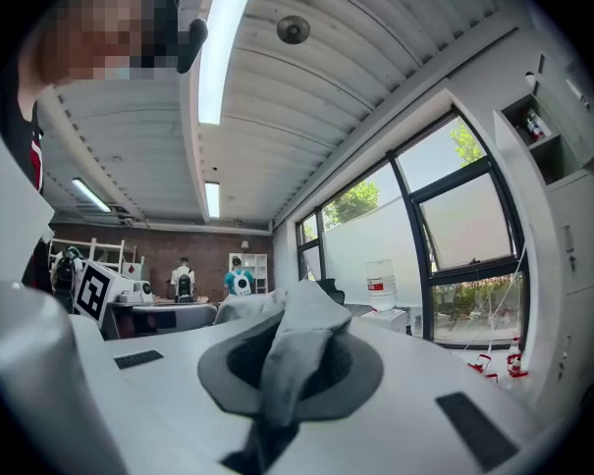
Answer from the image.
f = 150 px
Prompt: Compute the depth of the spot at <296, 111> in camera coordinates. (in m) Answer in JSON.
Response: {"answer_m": 1.47}

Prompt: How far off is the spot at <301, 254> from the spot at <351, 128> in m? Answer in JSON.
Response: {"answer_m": 3.04}

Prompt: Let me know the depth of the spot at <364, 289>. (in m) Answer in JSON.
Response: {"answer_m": 2.13}

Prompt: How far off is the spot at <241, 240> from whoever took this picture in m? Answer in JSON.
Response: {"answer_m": 4.48}

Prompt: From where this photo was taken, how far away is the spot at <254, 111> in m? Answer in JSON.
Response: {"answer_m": 1.41}

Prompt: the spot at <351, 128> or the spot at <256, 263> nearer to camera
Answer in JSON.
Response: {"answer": "spot at <351, 128>"}

